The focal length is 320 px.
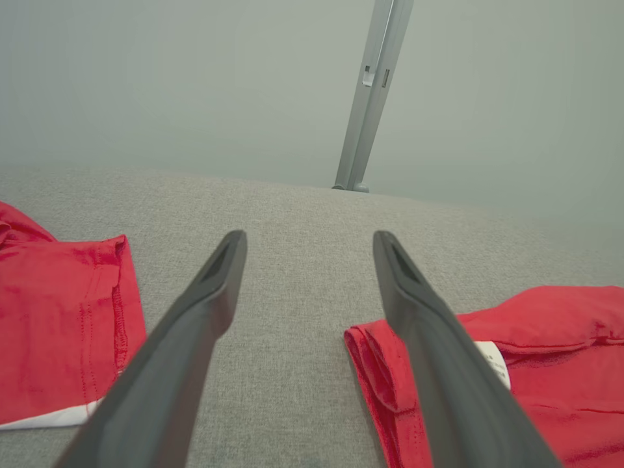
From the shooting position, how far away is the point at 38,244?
0.771ft

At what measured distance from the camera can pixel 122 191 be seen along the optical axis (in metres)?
0.33

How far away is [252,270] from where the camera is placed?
0.26m

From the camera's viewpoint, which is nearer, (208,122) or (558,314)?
(558,314)

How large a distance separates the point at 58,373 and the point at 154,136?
601 millimetres

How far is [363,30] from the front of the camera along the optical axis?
57.6cm

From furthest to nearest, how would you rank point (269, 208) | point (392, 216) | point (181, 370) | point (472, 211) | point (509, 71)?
point (509, 71), point (472, 211), point (392, 216), point (269, 208), point (181, 370)

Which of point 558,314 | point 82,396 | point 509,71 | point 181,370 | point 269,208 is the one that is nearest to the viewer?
point 181,370

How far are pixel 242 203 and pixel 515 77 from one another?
25.62 inches

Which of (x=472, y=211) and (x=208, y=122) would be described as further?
(x=208, y=122)

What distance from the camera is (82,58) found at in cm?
55.5

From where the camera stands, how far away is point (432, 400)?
0.07 metres

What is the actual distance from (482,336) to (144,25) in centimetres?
68.5

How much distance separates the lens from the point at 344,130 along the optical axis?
2.246 feet

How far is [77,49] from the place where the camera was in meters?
0.55

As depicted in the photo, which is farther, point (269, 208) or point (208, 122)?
point (208, 122)

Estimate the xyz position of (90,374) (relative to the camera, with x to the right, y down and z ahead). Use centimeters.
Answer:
(-12.0, 7.6, 16.6)

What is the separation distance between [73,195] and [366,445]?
34.8 cm

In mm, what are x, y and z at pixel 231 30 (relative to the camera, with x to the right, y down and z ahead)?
(-146, -370, 556)

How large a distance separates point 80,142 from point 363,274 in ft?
2.26

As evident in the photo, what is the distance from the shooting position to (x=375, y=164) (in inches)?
29.35

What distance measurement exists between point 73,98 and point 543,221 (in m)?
0.86

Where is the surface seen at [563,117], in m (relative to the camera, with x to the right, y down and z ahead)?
(0.565, -0.263, 0.710)
